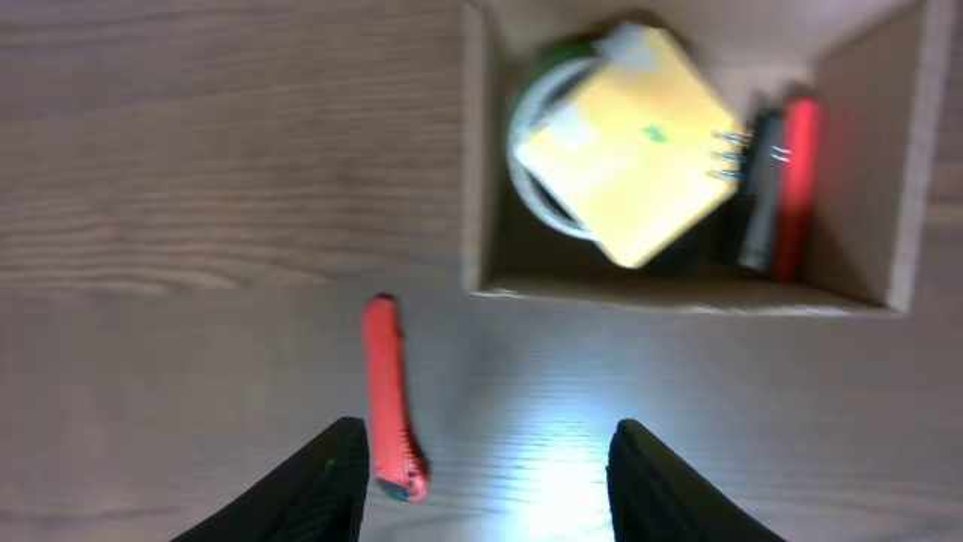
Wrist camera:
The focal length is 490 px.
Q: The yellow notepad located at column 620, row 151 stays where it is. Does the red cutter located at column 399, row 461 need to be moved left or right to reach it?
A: Right.
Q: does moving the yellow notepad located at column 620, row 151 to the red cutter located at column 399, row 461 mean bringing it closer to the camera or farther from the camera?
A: Farther.
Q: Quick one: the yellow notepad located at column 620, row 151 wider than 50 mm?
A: Yes.
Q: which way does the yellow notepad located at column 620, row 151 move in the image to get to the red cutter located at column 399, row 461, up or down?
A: Down.
